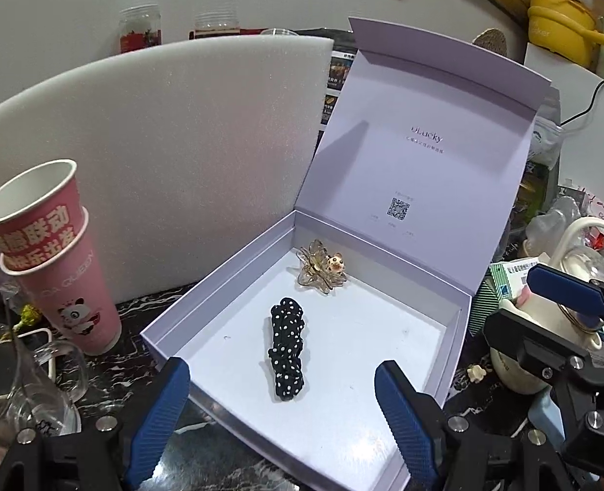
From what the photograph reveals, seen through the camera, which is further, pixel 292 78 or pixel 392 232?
pixel 392 232

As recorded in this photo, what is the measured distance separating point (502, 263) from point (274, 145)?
267 millimetres

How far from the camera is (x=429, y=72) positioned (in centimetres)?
28.3

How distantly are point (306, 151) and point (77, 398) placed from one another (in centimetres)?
33.0

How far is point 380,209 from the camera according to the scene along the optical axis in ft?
1.016

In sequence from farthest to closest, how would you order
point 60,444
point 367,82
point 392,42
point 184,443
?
point 367,82 > point 392,42 > point 184,443 > point 60,444

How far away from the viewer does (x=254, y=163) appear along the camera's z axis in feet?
0.933

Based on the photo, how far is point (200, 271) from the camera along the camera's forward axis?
1.053 feet

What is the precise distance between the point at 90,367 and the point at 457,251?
1.261 feet

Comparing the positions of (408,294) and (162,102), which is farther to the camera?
(408,294)

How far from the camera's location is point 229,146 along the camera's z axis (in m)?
0.258

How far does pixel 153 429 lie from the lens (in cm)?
6.7

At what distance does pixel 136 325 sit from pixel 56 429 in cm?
14.4

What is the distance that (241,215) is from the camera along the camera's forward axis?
1.018ft

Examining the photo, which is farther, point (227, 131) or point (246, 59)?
point (227, 131)

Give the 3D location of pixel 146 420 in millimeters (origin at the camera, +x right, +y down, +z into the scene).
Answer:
(-43, 48, 66)

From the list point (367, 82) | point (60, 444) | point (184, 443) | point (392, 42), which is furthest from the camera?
point (367, 82)

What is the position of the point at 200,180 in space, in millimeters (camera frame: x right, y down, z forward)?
(-91, -62, 262)

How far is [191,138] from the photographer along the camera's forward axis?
0.233 m

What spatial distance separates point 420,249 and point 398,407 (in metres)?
0.232

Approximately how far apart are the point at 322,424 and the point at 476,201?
25.6 centimetres

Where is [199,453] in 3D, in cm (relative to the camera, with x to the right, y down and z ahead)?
(-7.9, 16.2, 18.4)

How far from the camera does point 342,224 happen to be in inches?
12.91
